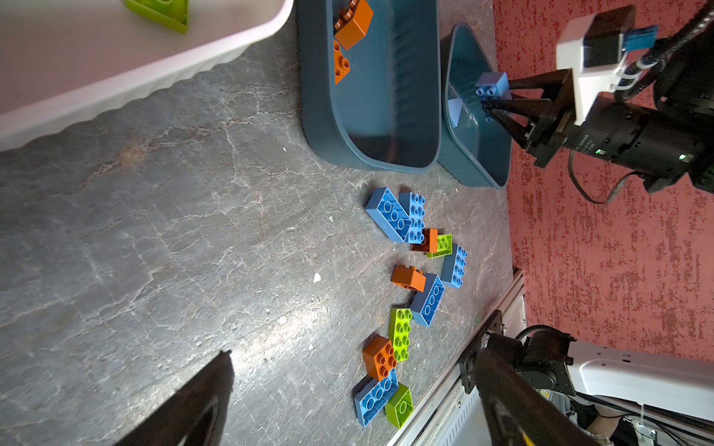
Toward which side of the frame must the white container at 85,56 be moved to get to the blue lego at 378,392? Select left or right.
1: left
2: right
2
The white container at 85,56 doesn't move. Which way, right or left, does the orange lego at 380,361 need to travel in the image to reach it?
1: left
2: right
1
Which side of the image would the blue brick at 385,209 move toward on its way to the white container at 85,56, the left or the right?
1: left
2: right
1
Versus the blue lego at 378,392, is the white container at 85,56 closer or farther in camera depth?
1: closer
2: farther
1
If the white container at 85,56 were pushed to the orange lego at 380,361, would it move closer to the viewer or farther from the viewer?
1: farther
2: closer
1
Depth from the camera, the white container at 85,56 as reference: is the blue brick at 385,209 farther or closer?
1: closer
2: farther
2
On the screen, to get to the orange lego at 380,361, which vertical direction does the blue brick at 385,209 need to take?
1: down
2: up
1
